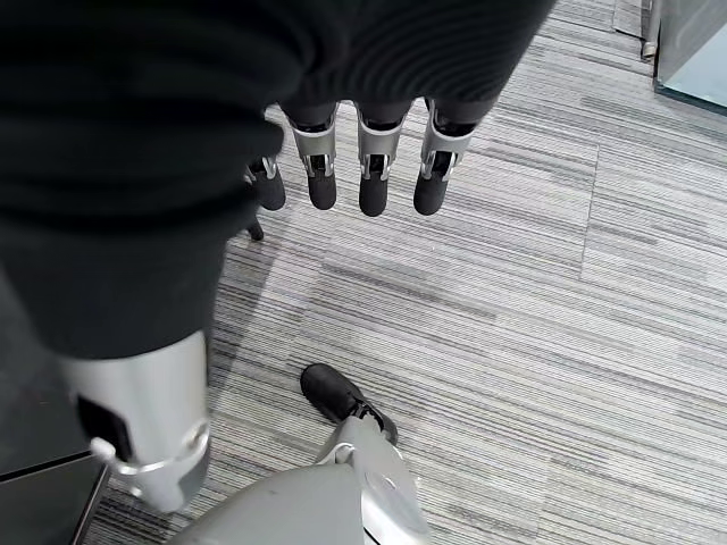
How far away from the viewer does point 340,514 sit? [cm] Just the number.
19.3
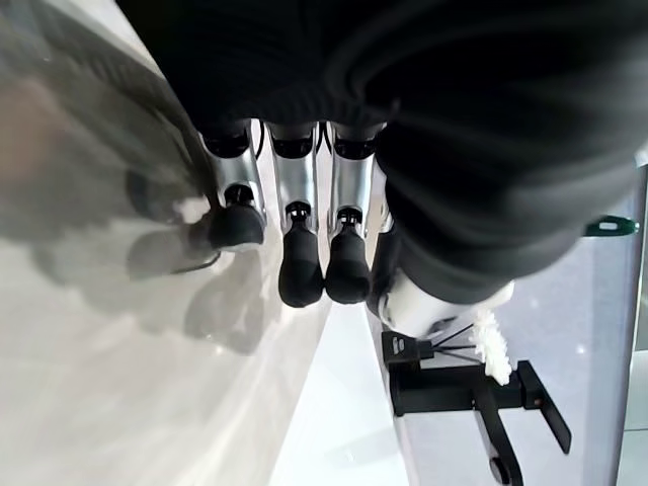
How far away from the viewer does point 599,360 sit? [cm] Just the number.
46.0
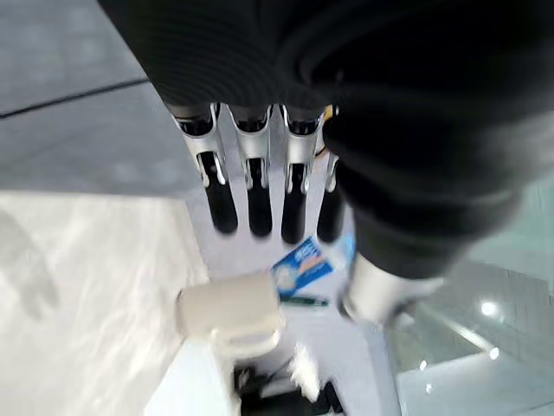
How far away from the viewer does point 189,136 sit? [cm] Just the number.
11.6
